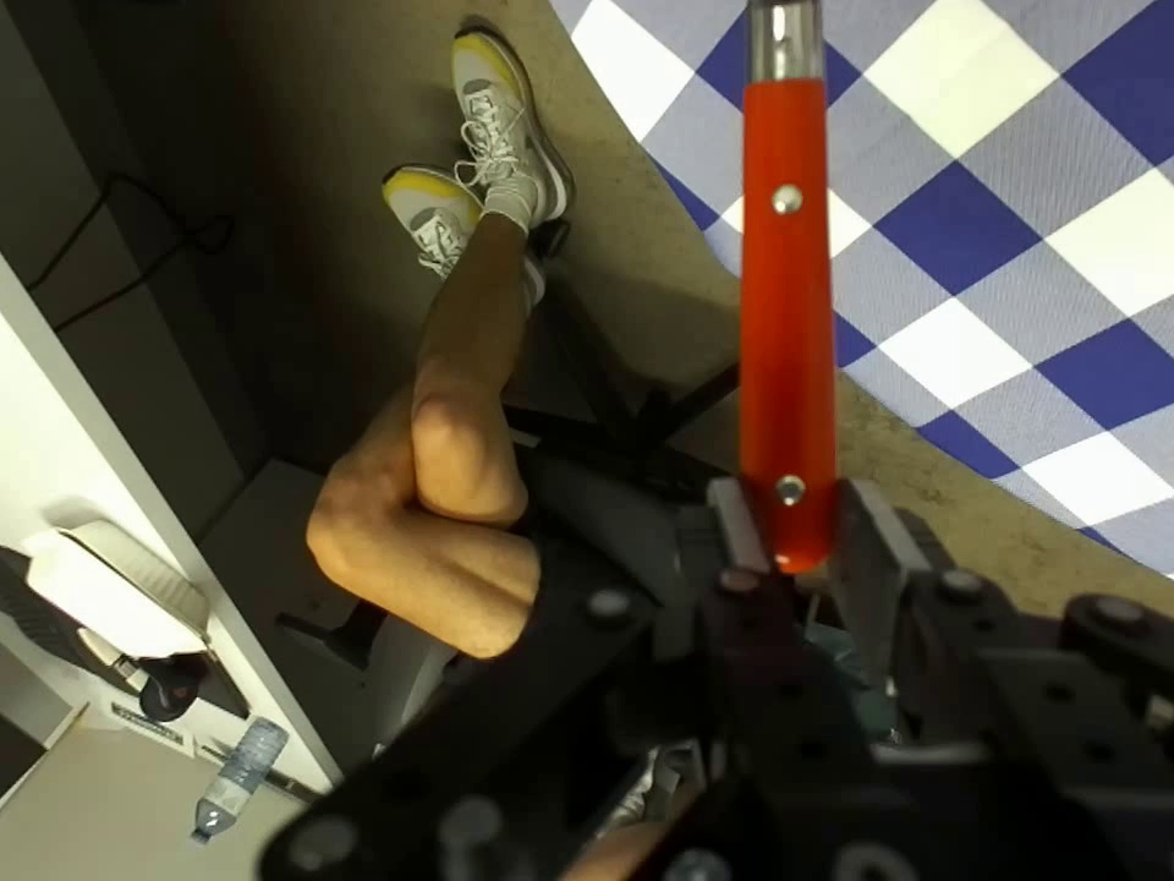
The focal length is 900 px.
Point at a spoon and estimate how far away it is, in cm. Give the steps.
Location: (785, 307)
Endpoints: (742, 287), (831, 286)
Size in pixels = √((831 - 742)² + (287 - 286)²) = 89 px
Physical size ≈ 1.6 cm
Distance = focal length · physical size / size in pixels = 900 · 1.6 / 89 = 16.2 cm
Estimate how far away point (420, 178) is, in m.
1.311
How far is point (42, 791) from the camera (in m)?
1.963
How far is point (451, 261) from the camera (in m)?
1.368
